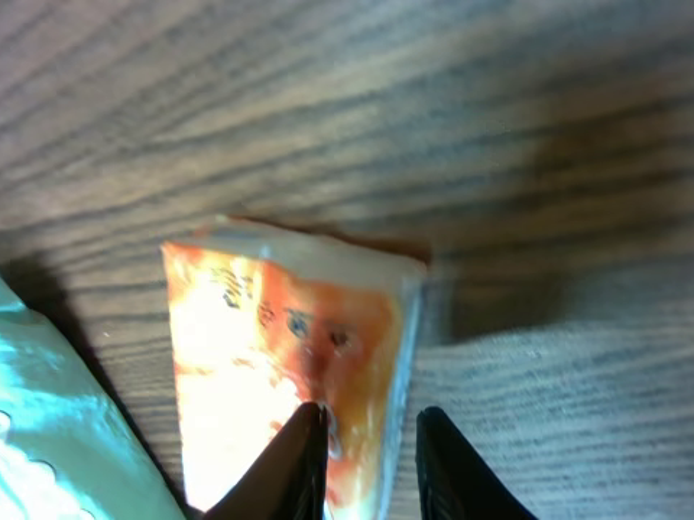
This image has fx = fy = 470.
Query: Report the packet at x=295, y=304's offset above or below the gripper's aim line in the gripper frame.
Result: up: 0.9 inches
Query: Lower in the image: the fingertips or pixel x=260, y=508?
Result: pixel x=260, y=508
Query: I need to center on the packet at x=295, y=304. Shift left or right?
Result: left
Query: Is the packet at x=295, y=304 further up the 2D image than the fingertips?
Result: yes
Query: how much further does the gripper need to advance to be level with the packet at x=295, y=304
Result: about 1 centimeter
